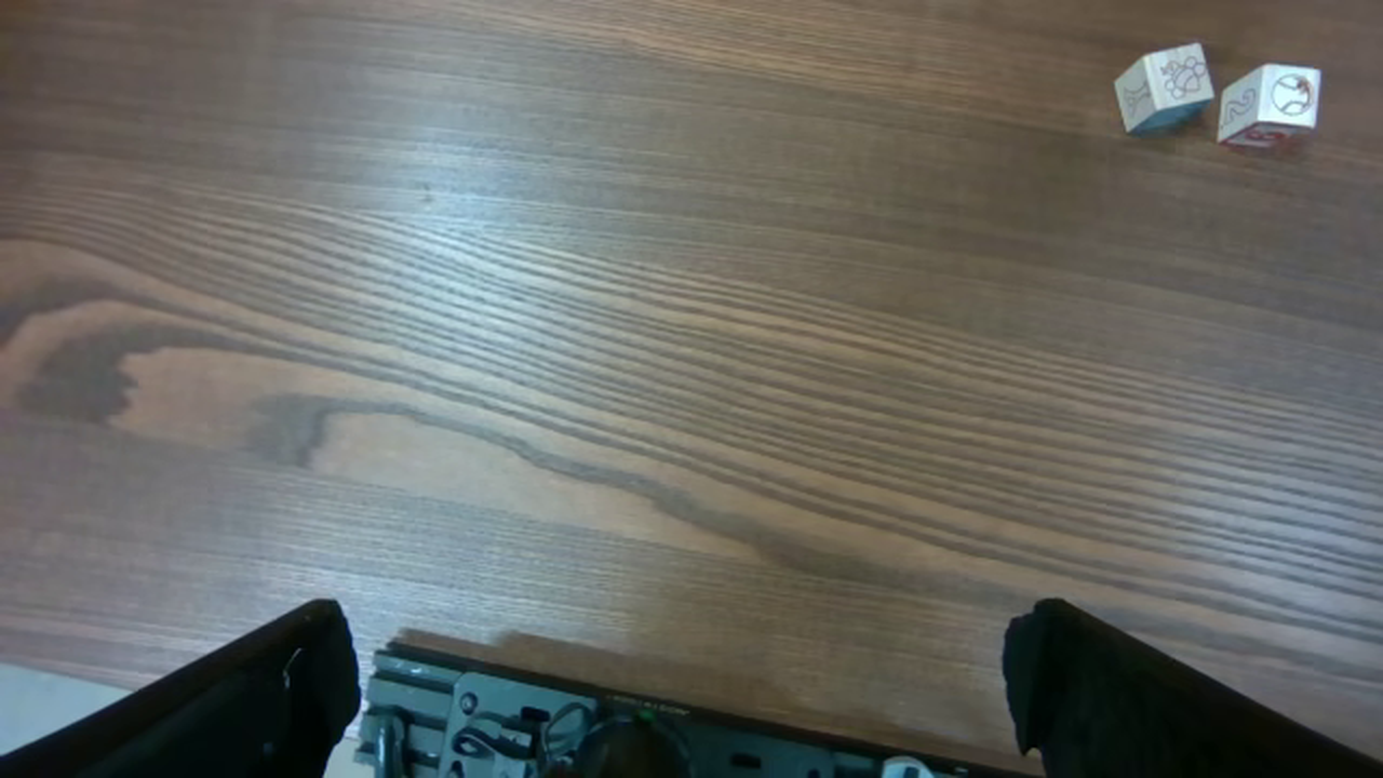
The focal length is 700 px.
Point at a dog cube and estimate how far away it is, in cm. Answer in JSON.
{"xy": [1269, 104], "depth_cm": 35.2}
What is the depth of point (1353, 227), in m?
0.379
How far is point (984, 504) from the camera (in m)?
0.379
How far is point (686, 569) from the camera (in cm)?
38.5
